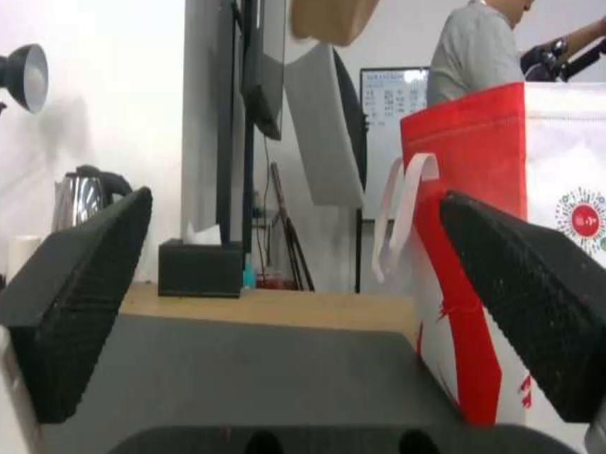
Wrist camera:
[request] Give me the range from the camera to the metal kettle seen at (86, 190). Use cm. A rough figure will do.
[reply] About 86 cm.
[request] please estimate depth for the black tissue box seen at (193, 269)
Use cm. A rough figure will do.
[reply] It's about 85 cm away.
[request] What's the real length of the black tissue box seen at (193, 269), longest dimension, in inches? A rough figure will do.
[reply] around 8 in
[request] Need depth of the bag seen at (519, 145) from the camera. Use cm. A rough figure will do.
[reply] 32 cm.
